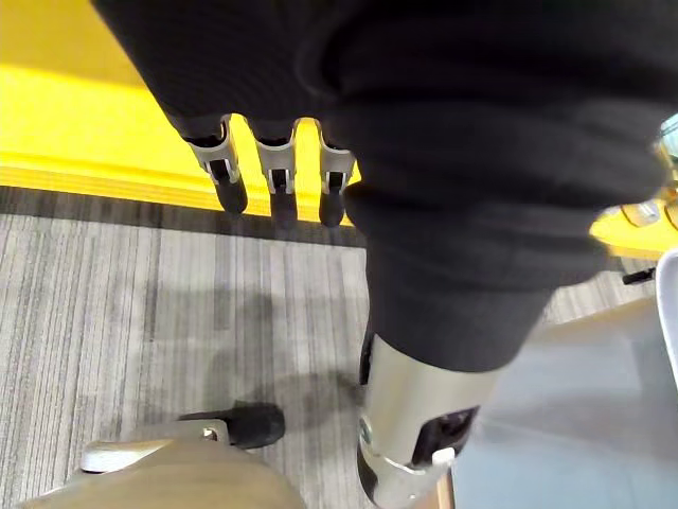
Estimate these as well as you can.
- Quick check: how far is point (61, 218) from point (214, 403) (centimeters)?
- Estimated: 41.1 centimeters.
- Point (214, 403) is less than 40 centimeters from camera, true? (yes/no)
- No.
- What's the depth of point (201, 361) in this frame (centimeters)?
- It's about 55.1 centimeters away.
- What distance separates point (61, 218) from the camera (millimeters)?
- It's about 550 millimeters away.
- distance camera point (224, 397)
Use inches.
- Maybe 21.4 inches.
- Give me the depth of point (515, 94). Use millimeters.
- Roughly 45 millimeters from the viewpoint.
